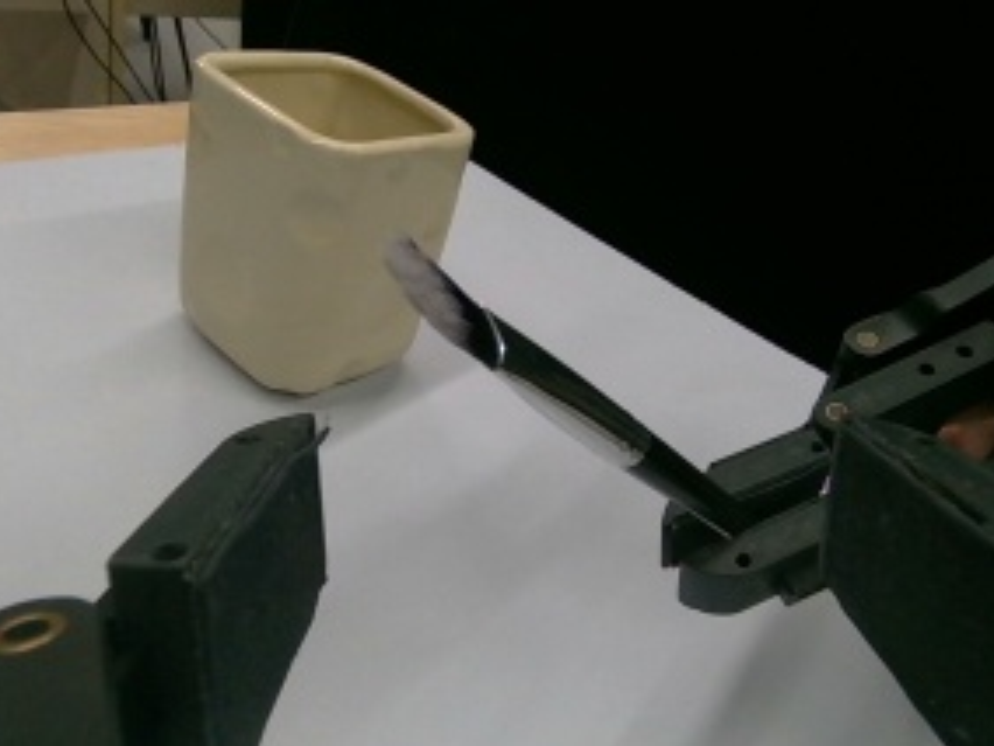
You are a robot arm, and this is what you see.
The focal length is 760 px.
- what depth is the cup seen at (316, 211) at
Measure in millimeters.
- ~245 millimeters
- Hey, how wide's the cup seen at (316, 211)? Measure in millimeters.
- ~96 millimeters
